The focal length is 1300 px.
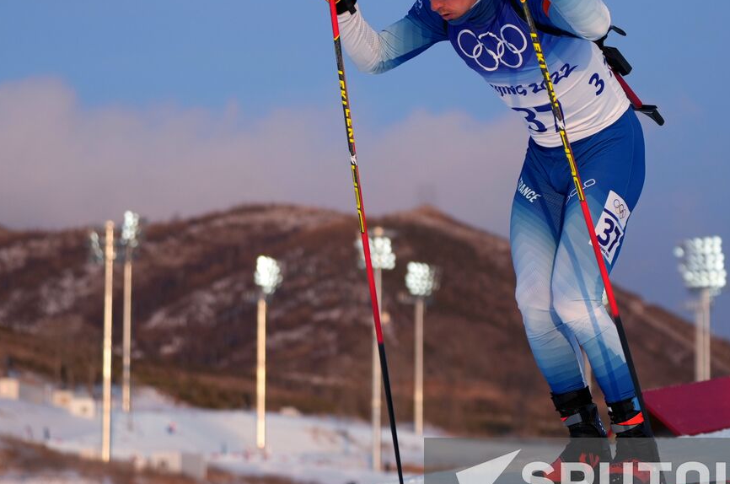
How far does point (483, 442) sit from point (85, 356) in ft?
201

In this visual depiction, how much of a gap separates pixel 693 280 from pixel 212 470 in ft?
61.6

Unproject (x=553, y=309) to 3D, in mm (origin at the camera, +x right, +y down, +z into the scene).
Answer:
(678, 244, 4680)

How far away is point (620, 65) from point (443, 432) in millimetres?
65511

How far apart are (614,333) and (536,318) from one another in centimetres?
31

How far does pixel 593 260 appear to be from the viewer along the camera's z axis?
454 centimetres

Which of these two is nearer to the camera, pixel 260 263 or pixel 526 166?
pixel 526 166

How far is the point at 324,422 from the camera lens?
60338mm

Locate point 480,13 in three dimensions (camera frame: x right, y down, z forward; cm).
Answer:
(41, -82, 464)

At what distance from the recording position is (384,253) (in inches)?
2029

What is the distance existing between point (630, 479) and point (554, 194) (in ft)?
3.57

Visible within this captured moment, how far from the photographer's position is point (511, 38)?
4.65 metres

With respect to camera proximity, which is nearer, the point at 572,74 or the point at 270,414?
the point at 572,74

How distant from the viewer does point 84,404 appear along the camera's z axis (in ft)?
177

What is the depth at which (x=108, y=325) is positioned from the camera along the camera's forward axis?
42.2 m

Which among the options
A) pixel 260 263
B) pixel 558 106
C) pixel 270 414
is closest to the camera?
pixel 558 106

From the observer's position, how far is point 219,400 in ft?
222

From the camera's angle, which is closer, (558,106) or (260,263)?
(558,106)

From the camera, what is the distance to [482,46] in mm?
4729

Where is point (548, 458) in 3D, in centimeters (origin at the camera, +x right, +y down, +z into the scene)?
(78, 92, 557)

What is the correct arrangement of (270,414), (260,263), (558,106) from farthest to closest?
(270,414)
(260,263)
(558,106)

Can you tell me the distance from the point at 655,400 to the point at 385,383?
2927mm

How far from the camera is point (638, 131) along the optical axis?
4902 mm
